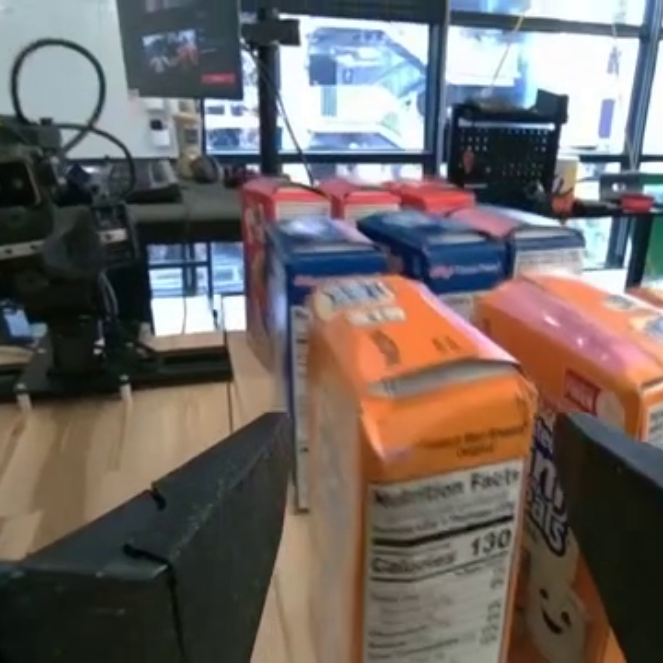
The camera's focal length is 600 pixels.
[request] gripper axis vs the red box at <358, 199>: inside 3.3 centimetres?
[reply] yes
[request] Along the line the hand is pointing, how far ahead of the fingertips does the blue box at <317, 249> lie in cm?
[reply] 14.1 centimetres
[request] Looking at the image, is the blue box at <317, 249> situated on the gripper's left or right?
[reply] left
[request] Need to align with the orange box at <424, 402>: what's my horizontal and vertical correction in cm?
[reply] left: 0.1 centimetres and up: 0.5 centimetres
